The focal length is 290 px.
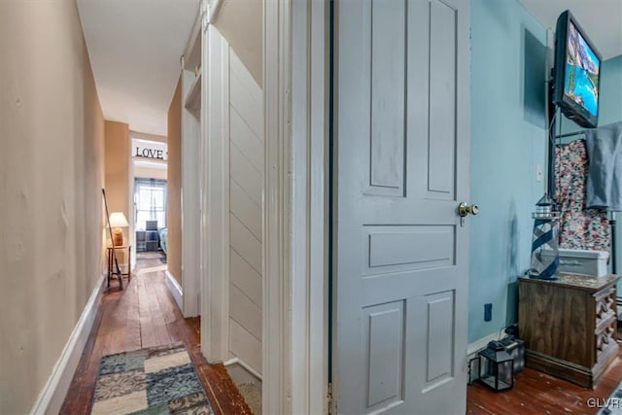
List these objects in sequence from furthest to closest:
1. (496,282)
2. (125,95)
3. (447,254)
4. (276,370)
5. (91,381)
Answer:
(125,95) → (496,282) → (91,381) → (447,254) → (276,370)

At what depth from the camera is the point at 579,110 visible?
2.08m

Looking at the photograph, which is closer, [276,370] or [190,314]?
[276,370]

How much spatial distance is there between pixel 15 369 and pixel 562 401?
2404 mm

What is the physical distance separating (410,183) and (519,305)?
155cm

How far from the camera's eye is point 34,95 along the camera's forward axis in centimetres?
120

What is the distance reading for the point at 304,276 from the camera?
89cm

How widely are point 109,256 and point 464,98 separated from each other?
461 cm

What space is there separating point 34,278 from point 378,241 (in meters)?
1.37

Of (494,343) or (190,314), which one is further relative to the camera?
(190,314)

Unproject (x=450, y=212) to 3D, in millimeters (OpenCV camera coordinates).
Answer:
(613, 21, 1257)

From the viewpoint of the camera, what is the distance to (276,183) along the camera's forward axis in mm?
921

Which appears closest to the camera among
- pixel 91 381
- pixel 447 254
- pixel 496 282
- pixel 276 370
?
pixel 276 370

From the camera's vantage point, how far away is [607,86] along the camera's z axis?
275 centimetres

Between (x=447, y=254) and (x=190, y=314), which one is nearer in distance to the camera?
(x=447, y=254)

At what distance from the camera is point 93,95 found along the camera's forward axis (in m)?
3.06

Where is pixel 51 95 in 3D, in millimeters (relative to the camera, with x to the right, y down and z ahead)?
(-1301, -559, 1431)

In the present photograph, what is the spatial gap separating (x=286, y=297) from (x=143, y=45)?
2.79 metres

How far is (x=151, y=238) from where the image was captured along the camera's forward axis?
8180 millimetres

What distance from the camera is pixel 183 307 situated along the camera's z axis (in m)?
2.69

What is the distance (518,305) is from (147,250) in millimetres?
8571

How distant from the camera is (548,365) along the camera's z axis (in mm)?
1771

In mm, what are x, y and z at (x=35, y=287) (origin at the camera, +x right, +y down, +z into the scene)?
(-1117, 323, 1159)
